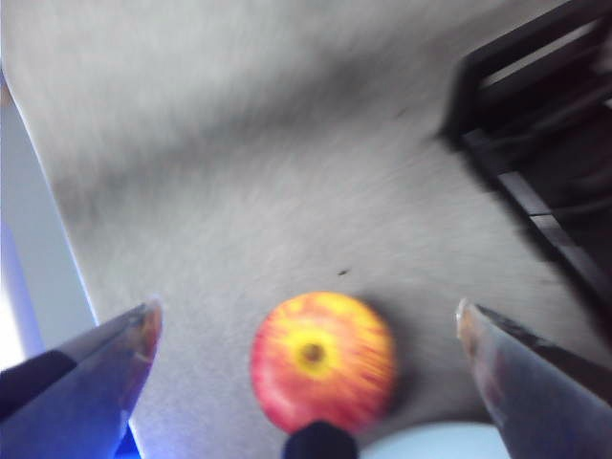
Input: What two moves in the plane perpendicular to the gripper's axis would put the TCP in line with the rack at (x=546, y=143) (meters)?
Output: right by 0.138 / up by 0.026
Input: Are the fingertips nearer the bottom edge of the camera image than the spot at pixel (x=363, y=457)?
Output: nope
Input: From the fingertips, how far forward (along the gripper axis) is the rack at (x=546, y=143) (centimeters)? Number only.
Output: 14.1
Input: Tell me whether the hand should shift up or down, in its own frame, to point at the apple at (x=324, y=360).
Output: down
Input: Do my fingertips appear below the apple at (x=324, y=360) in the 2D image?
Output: nope
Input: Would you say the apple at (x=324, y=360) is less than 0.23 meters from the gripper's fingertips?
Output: yep
